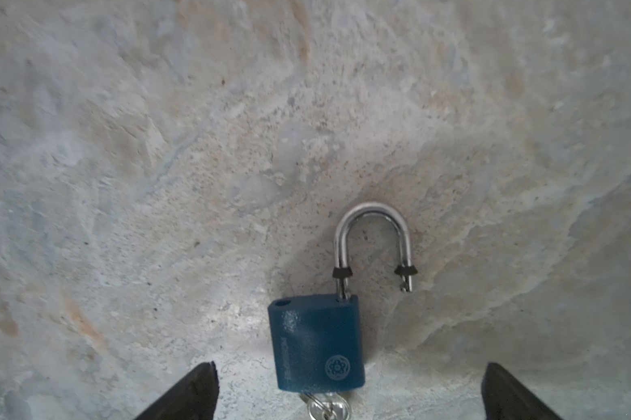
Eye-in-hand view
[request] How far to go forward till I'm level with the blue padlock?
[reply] Looks like 0.6 in.
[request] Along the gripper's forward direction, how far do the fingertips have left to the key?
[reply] Around 0.6 in to go.
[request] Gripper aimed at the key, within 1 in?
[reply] no
